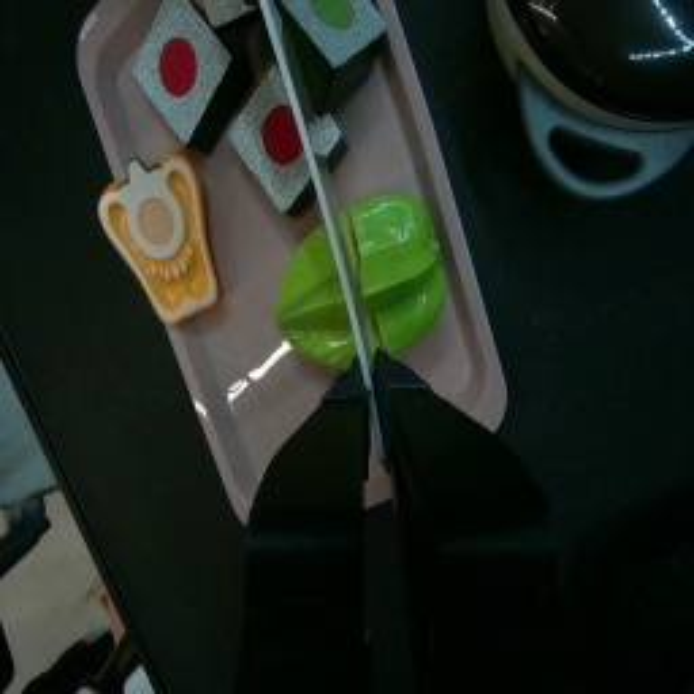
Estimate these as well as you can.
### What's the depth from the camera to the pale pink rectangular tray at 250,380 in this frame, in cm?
25.7 cm.

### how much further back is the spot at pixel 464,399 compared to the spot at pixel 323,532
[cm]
14.7 cm.

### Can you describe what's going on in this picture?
A black gripper holds a thin, blade-like object over a pinkish tray on a dark table. The tray carries what look like toy foods: a glossy green ridged piece, an orange and white pepper-like slice, and several dark blocks with speckled tops and red or green spots. Part of a pot-like item with a dark shiny top and a grey handle shows at the upper right.

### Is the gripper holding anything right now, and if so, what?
It seems to be holding a thin, straight, light-edged blade-like object that extends away from its jaws.

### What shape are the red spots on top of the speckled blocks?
Oval

